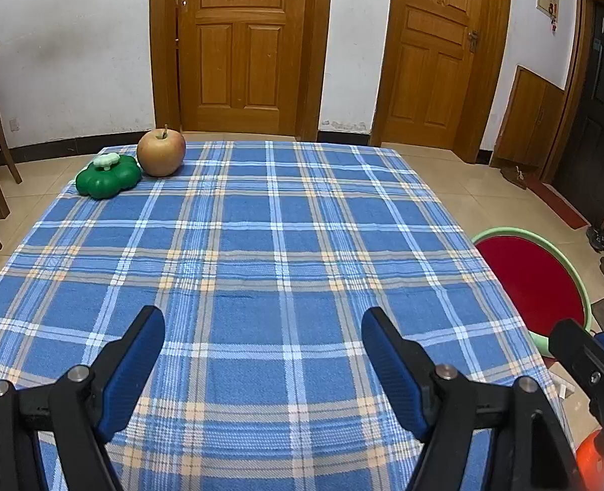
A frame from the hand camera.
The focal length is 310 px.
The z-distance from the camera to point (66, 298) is 0.21 metres.
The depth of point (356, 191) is 0.41 metres.
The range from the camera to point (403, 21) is 1.56 metres.
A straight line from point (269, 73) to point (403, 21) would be 0.99 metres long.
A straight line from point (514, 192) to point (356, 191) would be 2.14 metres long.
